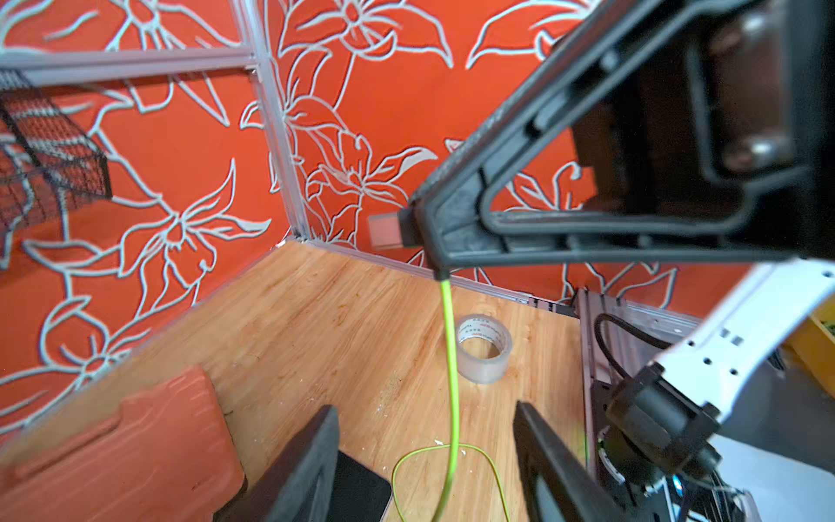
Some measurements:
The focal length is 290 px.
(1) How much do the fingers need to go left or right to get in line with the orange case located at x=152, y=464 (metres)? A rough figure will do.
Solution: Looks like 0.29 m left.
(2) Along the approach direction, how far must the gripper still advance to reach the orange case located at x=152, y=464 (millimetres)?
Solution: 122 mm or so.
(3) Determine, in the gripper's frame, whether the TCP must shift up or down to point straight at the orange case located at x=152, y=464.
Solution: It's down.
